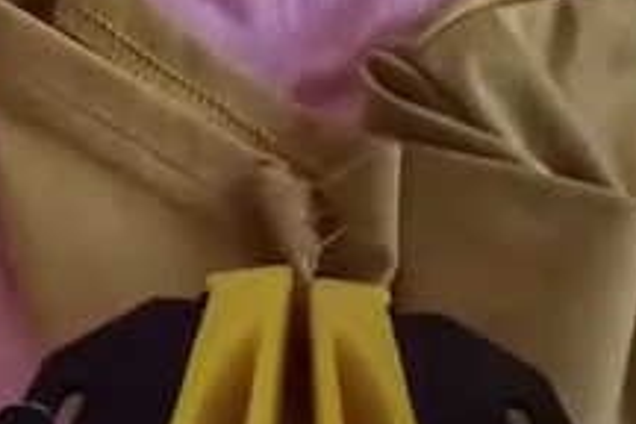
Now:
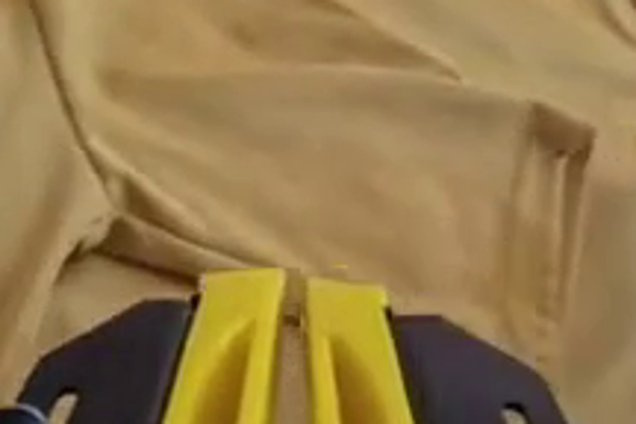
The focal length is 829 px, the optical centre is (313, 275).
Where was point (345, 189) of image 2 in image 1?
out of view
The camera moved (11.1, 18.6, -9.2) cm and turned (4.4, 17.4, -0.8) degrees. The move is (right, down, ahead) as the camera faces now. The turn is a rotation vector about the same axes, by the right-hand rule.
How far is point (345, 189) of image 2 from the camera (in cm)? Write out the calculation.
Match in image 1: out of view, so can't triangulate
Depth by eye ≈ 31.4 cm
